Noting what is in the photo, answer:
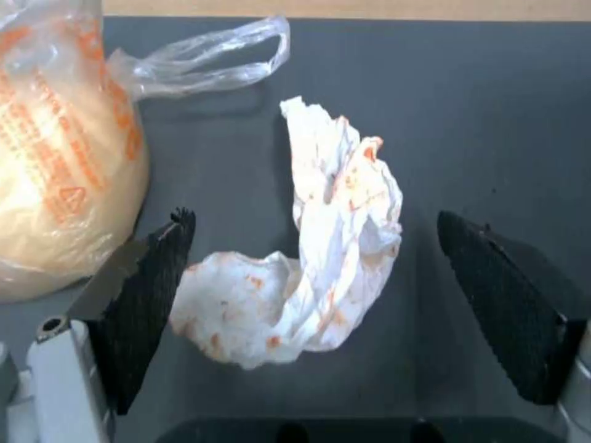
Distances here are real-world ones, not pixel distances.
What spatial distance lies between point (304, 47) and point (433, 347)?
138 mm

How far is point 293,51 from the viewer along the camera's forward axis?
17.3 cm

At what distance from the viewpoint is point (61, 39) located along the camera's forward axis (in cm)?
9.7

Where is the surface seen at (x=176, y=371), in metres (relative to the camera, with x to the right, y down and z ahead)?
(-0.041, 0.038, 0.102)

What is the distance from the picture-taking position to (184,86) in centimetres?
14.9

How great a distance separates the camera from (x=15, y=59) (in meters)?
0.090

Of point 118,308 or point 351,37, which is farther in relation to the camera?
point 351,37

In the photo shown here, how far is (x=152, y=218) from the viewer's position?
0.125 m

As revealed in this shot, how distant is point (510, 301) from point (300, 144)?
80mm

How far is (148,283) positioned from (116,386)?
2.2 cm

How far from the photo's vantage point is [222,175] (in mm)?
132

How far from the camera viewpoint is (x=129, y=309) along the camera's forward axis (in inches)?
3.04

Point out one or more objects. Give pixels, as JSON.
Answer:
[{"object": "crumpled tissue", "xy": [321, 247]}]

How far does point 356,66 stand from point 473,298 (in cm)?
11.4

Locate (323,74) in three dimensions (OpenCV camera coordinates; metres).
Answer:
(0.015, -0.062, 0.166)

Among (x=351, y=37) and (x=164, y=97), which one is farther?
(x=351, y=37)

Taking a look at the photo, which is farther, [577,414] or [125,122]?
[125,122]

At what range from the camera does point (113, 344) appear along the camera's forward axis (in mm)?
70
